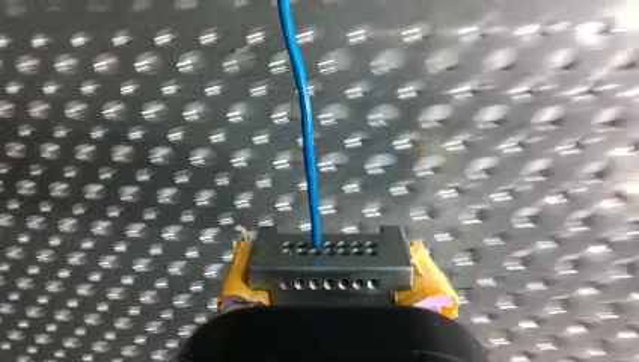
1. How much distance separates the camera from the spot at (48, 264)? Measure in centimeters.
approx. 25.1 cm
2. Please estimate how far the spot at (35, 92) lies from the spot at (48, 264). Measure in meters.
approx. 0.097 m
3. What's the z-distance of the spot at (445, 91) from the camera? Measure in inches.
approx. 6.7 in
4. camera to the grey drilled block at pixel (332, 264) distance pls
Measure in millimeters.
approx. 111 mm
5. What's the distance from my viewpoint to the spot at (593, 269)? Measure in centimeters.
approx. 18.6 cm
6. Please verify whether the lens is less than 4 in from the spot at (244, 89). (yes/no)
no
